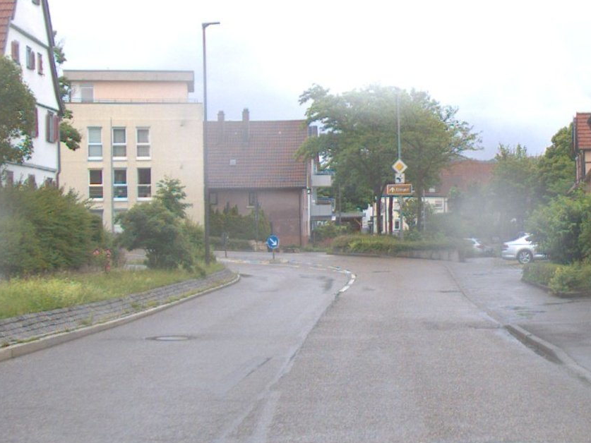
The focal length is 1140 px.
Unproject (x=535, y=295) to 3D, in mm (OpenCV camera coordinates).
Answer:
(5602, 1647, 26196)

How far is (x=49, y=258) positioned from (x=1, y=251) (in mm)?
3753

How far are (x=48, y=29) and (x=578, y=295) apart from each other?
2850 centimetres

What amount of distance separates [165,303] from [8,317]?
8.97m

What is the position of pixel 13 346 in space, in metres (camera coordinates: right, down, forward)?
(-3.47, 1.48, 14.64)

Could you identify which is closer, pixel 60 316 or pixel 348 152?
pixel 60 316

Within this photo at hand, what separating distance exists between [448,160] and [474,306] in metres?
40.3

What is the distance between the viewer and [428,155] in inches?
2630

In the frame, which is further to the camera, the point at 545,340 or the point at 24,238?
the point at 24,238

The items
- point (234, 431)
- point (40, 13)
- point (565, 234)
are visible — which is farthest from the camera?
point (40, 13)

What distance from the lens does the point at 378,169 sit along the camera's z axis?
67873mm

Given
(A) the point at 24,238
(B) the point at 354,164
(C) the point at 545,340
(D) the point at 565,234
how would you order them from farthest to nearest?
(B) the point at 354,164
(A) the point at 24,238
(D) the point at 565,234
(C) the point at 545,340

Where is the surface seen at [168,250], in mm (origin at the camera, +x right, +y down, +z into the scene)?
(-3590, 799, 33152)

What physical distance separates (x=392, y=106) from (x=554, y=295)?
39745 mm

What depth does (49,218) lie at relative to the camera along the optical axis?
33.2 meters

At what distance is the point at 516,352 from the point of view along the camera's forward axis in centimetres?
1502

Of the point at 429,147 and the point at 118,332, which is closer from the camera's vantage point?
the point at 118,332

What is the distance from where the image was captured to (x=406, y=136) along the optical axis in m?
59.9

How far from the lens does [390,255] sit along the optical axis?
2336 inches

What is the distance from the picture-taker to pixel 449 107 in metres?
60.9

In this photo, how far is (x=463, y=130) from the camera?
2407 inches

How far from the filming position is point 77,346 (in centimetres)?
1618

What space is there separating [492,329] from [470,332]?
0.90m
